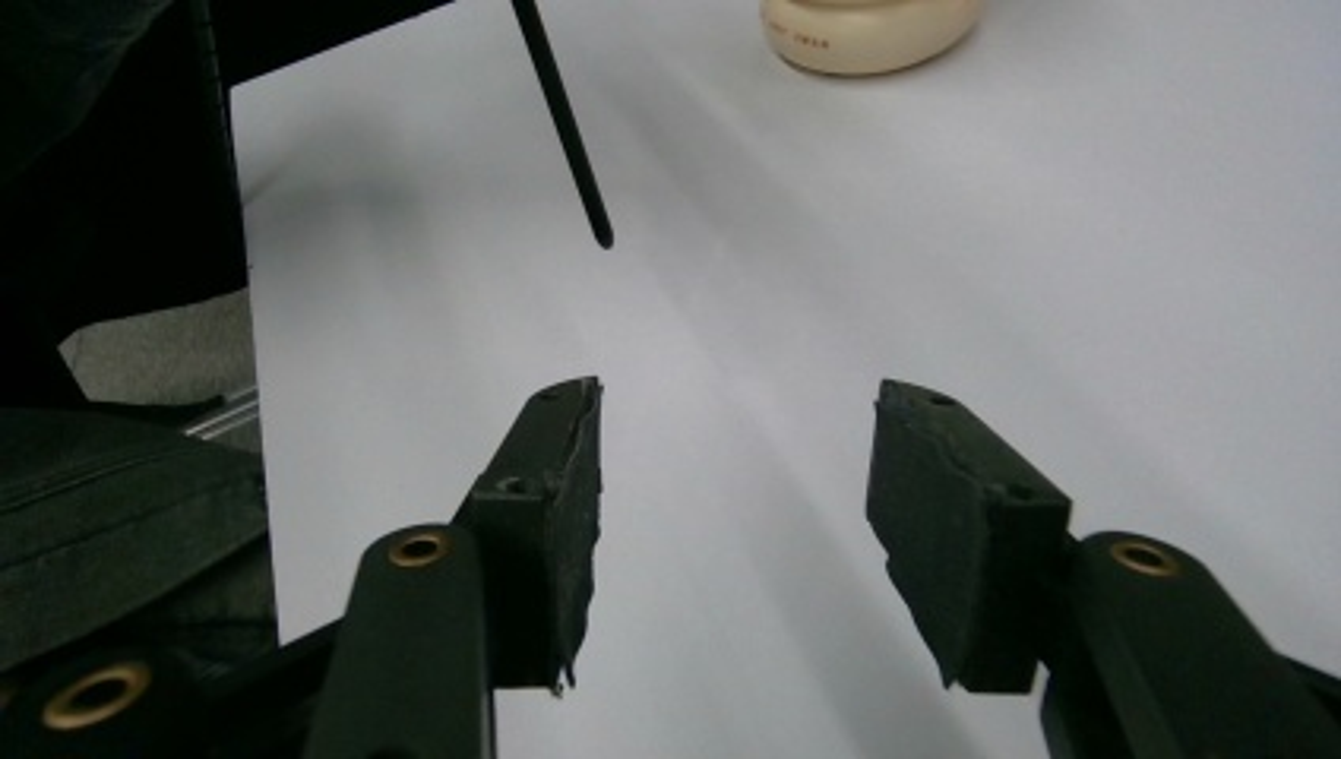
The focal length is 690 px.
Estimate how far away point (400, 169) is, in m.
0.353
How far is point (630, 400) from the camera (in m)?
0.233
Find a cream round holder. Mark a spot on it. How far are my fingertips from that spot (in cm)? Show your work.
Where the fingertips would meet: pixel (724, 419), depth ≈ 11.2 cm
Cream round holder: pixel (861, 39), depth ≈ 29.6 cm
Ahead = object depth − fingertip depth = 29.6 − 11.2 = 18.4 cm
Right of the fingertips ≈ 7.4 cm
Down from the fingertips ≈ -15.3 cm
Distance = √(ahead² + right² + down²) = √(18.4² + 7.4² + (-15.3)²) = 25.0 cm
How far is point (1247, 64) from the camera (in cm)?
26.7
